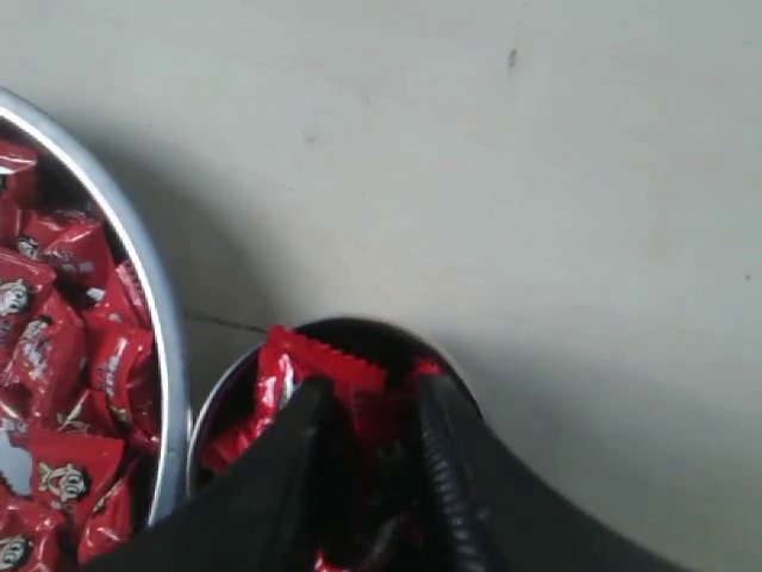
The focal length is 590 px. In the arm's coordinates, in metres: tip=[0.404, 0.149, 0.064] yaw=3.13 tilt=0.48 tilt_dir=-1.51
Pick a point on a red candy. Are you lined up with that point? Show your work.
Red candy: at (75, 467)
Spot straight below the gripper: (376, 417)
Gap right in the image ≈ -0.092 m
Gap up in the image ≈ -0.024 m
Image right, in the arm's axes = (cos(yaw), sin(yaw)) = (cos(3.13), sin(3.13)) = (-1.000, 0.012)
Image up, in the arm's axes = (-sin(yaw), cos(yaw)) = (-0.012, -1.000)
Move = gap right * image right + gap up * image up = -0.092 * (-1.000, 0.012) + (-0.024) * (-0.012, -1.000) = (0.092, 0.023) m
New position = tip + move = (0.404, 0.149) + (0.092, 0.023) = (0.496, 0.172) m
Distance to move = sqrt(0.092^2 + 0.023^2) = 0.095 m
Lined up (within 0.02 m)? 0.095 >= 0.02, so no
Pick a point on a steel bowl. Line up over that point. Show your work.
Steel bowl: at (88, 179)
Spot straight below the gripper: (376, 417)
Gap right in the image ≈ -0.089 m
Gap up in the image ≈ 0.062 m
Image right, in the arm's axes = (cos(yaw), sin(yaw)) = (cos(3.13), sin(3.13)) = (-1.000, 0.012)
Image up, in the arm's axes = (-sin(yaw), cos(yaw)) = (-0.012, -1.000)
Move = gap right * image right + gap up * image up = -0.089 * (-1.000, 0.012) + 0.062 * (-0.012, -1.000) = (0.088, -0.063) m
New position = tip + move = (0.404, 0.149) + (0.088, -0.063) = (0.492, 0.086) m
Distance to move = sqrt(0.088^2 + (-0.063)^2) = 0.108 m
Already lined up (within 0.02 m)? 0.108 >= 0.02, so no
